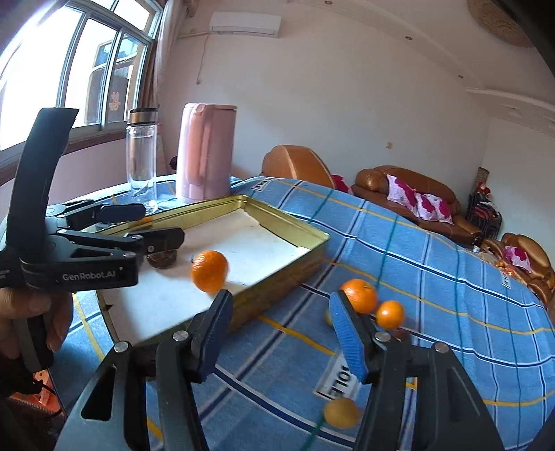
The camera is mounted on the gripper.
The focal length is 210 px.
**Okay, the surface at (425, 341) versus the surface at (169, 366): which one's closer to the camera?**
the surface at (169, 366)

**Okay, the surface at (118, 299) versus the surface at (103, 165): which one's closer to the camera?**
the surface at (118, 299)

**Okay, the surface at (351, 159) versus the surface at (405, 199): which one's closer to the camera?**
the surface at (405, 199)

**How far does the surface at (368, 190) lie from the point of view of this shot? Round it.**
233 centimeters

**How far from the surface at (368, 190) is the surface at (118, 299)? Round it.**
257 centimeters

